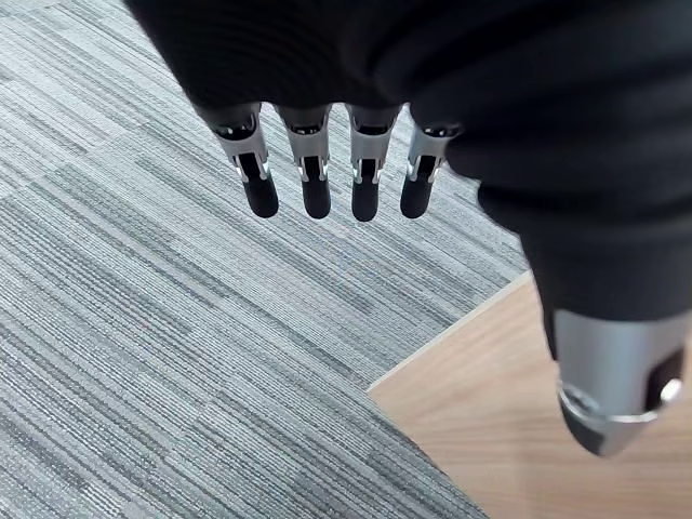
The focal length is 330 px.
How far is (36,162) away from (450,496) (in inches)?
34.16

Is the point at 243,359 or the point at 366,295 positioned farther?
the point at 366,295

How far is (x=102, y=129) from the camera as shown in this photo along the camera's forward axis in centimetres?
64.6

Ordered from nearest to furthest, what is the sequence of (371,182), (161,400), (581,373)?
(581,373) < (371,182) < (161,400)

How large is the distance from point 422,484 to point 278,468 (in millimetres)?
205

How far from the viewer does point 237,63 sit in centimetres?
6.1

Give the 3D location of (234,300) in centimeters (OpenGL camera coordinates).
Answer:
(-20.0, -5.2, -53.7)

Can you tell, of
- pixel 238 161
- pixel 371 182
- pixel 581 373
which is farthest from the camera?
pixel 371 182

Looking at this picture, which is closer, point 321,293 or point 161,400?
point 161,400

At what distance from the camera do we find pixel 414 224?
76.0cm

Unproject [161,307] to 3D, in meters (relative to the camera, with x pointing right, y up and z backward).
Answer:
(-0.296, -0.060, -0.499)

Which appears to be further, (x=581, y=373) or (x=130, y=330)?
(x=130, y=330)

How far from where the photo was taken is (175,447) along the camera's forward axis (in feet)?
1.355

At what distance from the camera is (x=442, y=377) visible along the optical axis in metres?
0.306

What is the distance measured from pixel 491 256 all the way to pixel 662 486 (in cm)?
60.5

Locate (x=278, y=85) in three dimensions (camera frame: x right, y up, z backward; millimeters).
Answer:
(-16, 36, -66)

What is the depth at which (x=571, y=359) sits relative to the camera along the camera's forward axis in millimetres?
63

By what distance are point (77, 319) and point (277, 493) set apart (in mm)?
363

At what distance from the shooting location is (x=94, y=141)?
0.627m

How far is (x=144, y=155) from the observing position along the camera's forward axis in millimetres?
643

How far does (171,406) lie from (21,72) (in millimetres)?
772

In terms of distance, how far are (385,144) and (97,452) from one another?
48.8cm

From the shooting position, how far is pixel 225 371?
0.475m
